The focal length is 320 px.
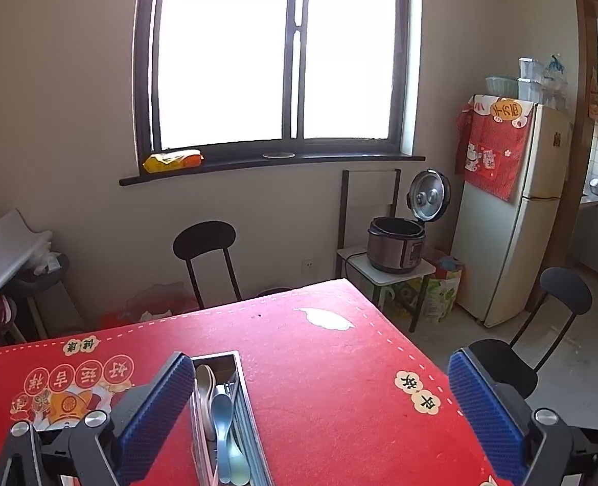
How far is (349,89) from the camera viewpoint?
1.550 meters

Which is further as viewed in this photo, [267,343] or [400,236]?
[400,236]

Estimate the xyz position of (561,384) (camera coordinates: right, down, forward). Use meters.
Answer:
(1.509, 0.794, 1.196)

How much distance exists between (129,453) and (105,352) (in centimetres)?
66.1

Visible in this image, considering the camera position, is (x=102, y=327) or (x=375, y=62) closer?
(x=102, y=327)

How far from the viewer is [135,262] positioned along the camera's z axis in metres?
1.310

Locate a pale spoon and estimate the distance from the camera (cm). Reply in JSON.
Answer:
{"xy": [205, 385], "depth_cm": 49.6}

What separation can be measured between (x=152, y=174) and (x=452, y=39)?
1.818m

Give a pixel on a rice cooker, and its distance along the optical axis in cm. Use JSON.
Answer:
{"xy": [396, 244], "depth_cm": 139.2}

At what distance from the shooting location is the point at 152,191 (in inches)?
48.57

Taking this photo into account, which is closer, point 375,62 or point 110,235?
point 110,235

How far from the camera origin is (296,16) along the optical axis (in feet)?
4.116

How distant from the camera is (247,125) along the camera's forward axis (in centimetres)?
143.1

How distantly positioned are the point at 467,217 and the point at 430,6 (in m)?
1.331

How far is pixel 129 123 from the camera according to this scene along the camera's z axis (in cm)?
109.7

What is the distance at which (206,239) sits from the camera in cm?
114.2

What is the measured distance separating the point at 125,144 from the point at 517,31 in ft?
8.593

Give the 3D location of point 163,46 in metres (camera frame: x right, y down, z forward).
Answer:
(-0.611, -0.876, 1.108)

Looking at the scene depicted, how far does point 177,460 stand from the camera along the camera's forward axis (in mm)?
372
